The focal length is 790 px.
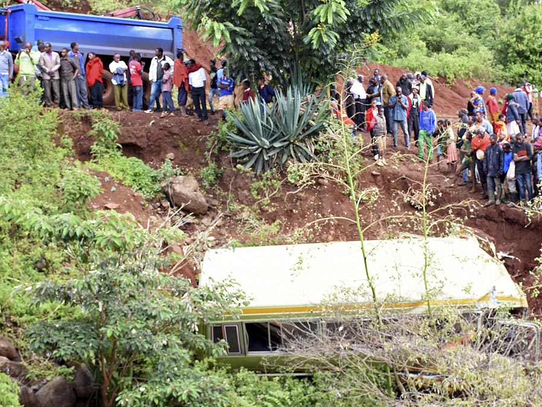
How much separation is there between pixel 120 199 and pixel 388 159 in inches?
201

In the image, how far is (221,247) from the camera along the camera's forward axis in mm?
13499

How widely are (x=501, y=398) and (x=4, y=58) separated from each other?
40.7 feet

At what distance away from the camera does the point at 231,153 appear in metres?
15.5

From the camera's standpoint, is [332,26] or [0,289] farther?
[332,26]

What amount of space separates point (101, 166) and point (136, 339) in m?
7.64

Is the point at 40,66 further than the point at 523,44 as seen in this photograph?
No

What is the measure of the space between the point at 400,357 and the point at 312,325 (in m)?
1.65

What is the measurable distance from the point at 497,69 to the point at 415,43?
3011 mm

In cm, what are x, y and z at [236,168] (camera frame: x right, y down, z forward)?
(-68, -68, 1560)

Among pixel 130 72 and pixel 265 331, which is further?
pixel 130 72

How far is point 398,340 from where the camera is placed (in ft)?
28.6

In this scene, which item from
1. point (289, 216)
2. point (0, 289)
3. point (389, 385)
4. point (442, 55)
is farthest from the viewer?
point (442, 55)

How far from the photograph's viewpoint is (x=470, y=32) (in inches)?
1195

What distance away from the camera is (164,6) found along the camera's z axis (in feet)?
83.4

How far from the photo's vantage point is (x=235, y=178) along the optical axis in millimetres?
15628

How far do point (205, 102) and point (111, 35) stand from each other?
3.26 m

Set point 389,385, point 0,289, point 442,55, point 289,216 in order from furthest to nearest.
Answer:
1. point 442,55
2. point 289,216
3. point 0,289
4. point 389,385

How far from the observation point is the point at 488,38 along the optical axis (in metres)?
29.3

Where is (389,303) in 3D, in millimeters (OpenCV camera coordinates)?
(1459, 1227, 9696)

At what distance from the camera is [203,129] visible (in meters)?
16.7

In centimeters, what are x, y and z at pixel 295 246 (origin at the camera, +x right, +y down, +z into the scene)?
(37, 64, 1171)

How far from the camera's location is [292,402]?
9.80 meters
